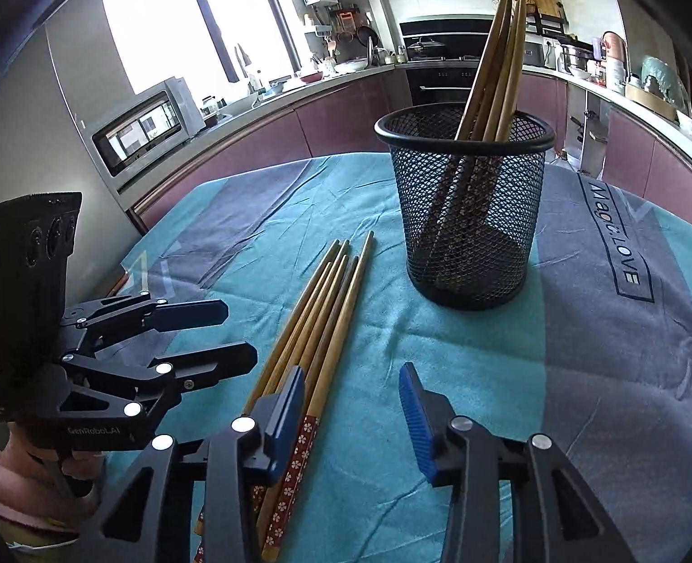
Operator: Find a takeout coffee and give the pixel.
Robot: The camera can't see the takeout coffee from here.
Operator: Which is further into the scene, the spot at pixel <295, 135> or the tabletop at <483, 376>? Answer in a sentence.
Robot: Depth comparison of the spot at pixel <295, 135> and the tabletop at <483, 376>: the farther is the spot at pixel <295, 135>.
